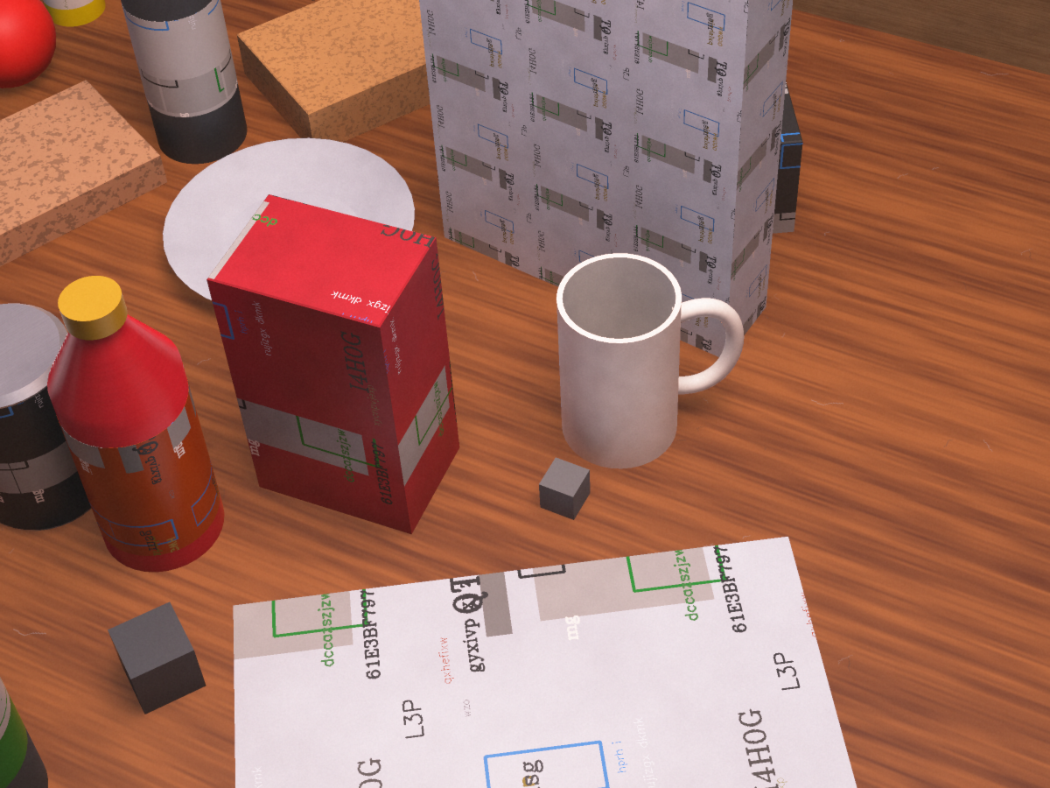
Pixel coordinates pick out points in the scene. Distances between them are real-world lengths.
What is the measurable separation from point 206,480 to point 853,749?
0.36m

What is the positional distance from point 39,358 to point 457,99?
27.9 cm

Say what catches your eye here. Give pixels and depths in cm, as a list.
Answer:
- bottle (133,432): 85.3 cm
- cube (564,488): 93.7 cm

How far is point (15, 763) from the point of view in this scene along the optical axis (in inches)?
31.98

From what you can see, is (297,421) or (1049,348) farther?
(1049,348)

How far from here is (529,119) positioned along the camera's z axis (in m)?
0.98

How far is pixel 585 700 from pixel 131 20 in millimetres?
512

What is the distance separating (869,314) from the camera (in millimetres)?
1040

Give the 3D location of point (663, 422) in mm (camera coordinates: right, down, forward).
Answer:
(76, 16, 957)

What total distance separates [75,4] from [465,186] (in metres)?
0.38

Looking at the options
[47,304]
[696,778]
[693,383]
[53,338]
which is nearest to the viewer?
[696,778]

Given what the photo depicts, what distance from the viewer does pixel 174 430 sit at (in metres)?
0.87

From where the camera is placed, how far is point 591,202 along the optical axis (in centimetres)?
99.4

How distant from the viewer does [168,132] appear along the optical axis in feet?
3.74

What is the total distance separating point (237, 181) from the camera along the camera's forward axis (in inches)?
44.22

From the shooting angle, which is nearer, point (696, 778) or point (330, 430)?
point (696, 778)

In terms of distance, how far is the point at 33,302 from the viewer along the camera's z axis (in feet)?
3.53

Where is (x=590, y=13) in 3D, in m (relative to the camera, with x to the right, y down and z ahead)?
(0.033, -0.194, 0.894)
